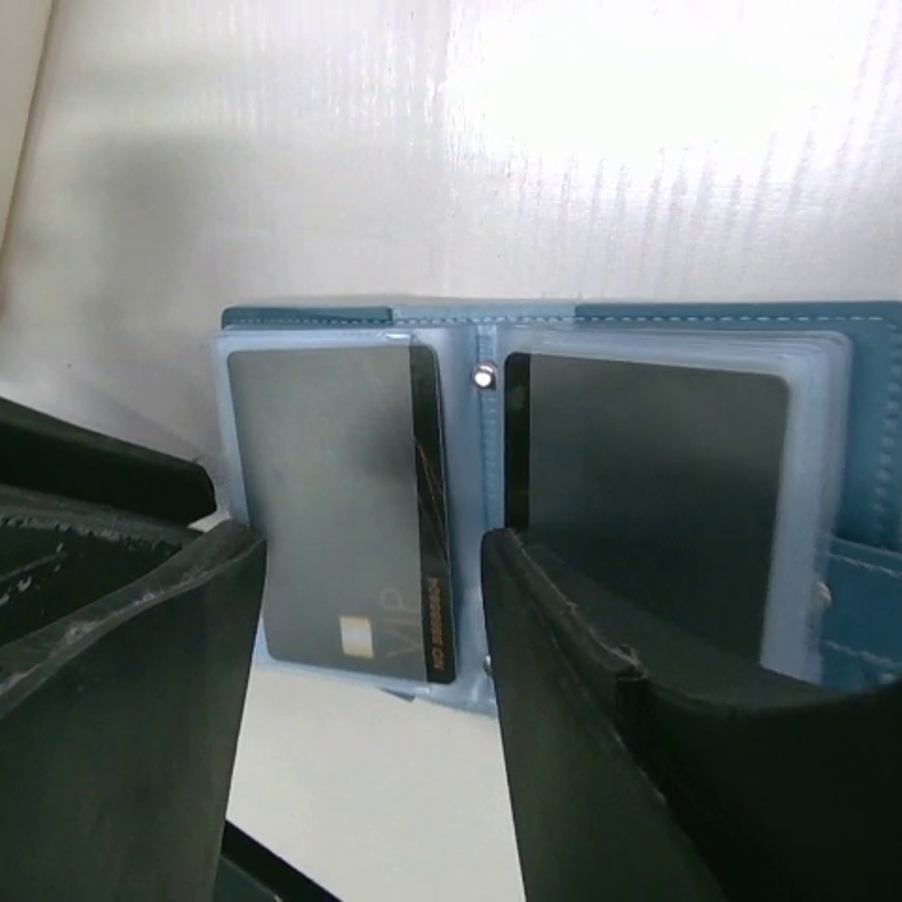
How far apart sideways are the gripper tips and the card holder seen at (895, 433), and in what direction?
9.0 centimeters to the right
